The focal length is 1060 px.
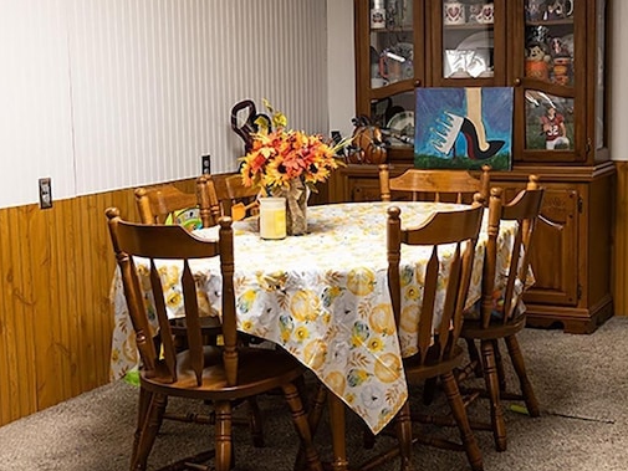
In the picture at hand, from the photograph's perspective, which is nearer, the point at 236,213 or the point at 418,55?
the point at 236,213

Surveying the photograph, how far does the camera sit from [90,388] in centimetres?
442

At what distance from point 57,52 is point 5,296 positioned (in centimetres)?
96

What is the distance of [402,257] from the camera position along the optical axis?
3123mm

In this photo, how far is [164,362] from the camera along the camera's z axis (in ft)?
10.3

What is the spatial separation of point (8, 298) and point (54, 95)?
81cm

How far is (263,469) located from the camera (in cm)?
351

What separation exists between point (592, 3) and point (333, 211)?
1.90 meters

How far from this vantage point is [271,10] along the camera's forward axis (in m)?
5.57

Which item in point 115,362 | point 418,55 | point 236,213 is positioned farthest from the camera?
point 418,55

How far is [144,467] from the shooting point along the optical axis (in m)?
3.20

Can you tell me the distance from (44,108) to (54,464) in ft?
4.44

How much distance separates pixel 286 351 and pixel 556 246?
2.49 meters

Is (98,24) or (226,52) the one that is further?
(226,52)

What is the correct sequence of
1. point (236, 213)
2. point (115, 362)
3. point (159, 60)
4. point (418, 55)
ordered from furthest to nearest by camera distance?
point (418, 55)
point (159, 60)
point (236, 213)
point (115, 362)

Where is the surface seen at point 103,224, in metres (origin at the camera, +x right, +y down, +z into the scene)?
(-0.88, -0.05, 4.44)

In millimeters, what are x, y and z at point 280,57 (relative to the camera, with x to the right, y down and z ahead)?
(-180, -952, 5664)

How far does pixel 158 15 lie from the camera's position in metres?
4.67

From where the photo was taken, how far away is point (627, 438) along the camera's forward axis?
3696 millimetres

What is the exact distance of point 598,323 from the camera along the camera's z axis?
5341 mm

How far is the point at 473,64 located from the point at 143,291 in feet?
9.33

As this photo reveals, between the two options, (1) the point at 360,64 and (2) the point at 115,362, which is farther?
(1) the point at 360,64

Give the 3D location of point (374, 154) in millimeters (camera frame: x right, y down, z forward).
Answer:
(326, -433, 5666)
